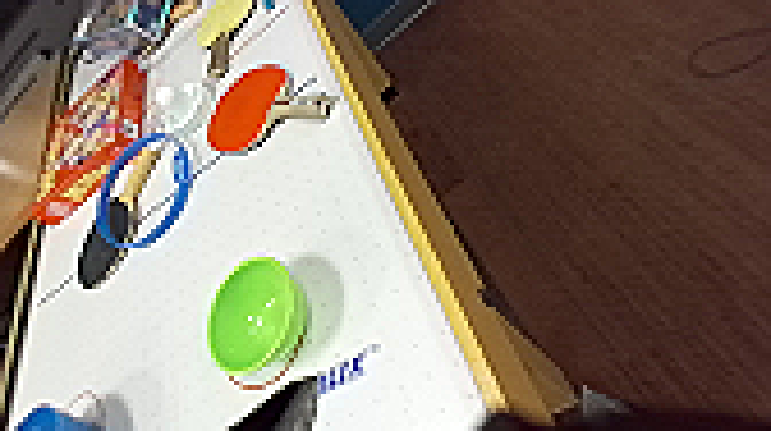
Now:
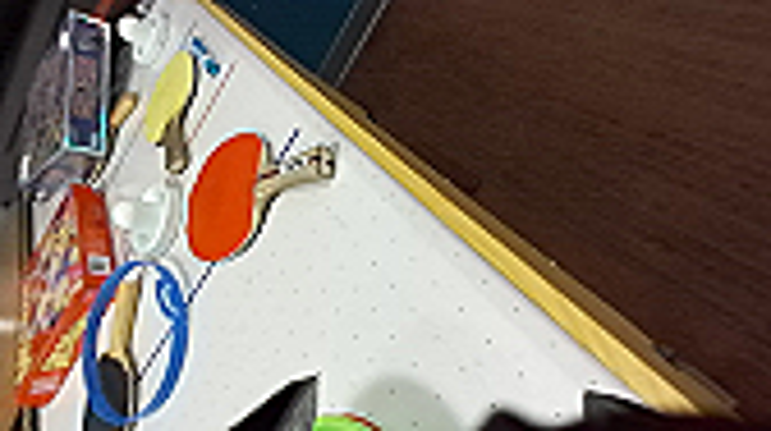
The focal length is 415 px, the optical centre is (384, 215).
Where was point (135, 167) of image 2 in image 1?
[179, 61]
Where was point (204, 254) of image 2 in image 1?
[217, 145]
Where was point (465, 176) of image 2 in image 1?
[451, 167]
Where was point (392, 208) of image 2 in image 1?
[355, 152]
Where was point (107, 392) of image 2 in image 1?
[112, 224]
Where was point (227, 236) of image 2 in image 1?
[238, 137]
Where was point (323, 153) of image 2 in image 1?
[324, 100]
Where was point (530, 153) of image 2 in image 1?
[513, 167]
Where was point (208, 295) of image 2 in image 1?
[211, 176]
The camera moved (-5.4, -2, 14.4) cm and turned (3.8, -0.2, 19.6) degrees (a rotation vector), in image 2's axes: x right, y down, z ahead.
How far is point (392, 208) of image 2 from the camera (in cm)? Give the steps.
Match in image 1: (355, 152)
Lens distortion: small
With the camera's turn undone = (355, 152) rotated by (-3.8, 0.2, -19.6) degrees = (342, 192)
Shift in x = 342 − 392 = -50 px
Pixels from centre = 342 − 384 = -42 px
Depth = (focal length × move right − pixels from centre × move ahead) / shift = (415 × (-5.4) − (-42) × 14.4) / (-50) = (-2241 − (-604.8)) / (-50) = -1636.2 / (-50) = 32.7 cm
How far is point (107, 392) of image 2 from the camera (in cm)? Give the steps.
Match in image 1: (112, 224)
Lens distortion: small
With the camera's turn undone = (112, 224) rotated by (-3.8, 0.2, -19.6) degrees = (135, 343)
Shift in y = 343 − 392 = -49 px
Pixels from centre = 343 − 215 = 128 px
Depth = (focal length × move down − pixels from centre × move ahead) / shift = (415 × (-2) − 128 × 14.4) / (-49) = (-830 − 1843.2) / (-49) = -2673.2 / (-49) = 54.6 cm
